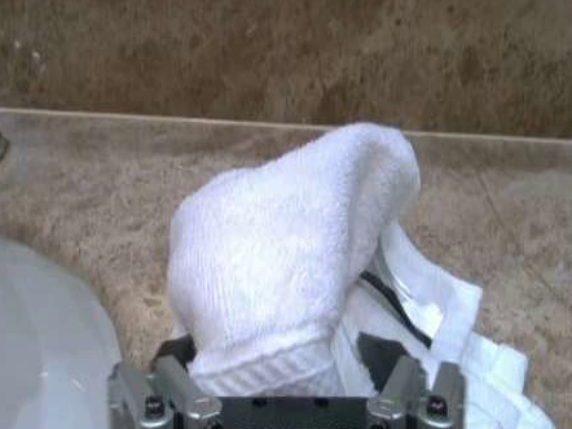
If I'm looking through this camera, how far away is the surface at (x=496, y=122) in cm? 35.6 cm.
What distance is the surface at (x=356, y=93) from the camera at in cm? 34.1 cm.
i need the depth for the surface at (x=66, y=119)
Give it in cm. 33.6 cm.
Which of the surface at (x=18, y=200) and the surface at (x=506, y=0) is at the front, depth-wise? The surface at (x=18, y=200).
